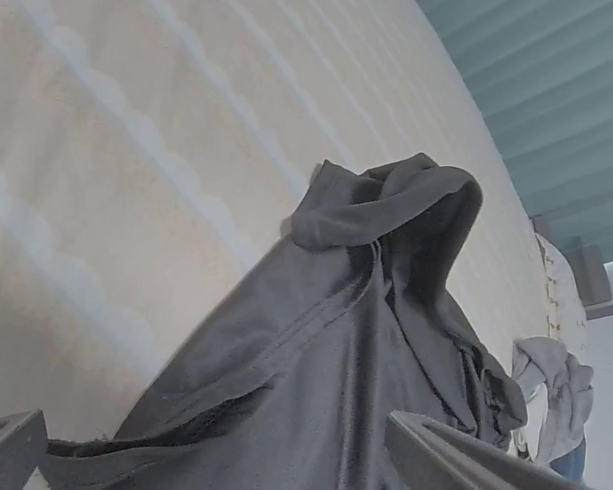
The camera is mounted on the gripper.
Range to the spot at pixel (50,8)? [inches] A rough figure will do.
Approximately 5 inches
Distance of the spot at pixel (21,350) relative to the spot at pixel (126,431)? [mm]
Approximately 51 millimeters
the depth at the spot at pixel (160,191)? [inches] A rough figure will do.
Approximately 6 inches
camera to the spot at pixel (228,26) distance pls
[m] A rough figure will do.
Approximately 0.24 meters
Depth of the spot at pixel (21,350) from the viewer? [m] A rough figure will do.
Approximately 0.10 meters
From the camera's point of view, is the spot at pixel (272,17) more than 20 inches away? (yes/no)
No
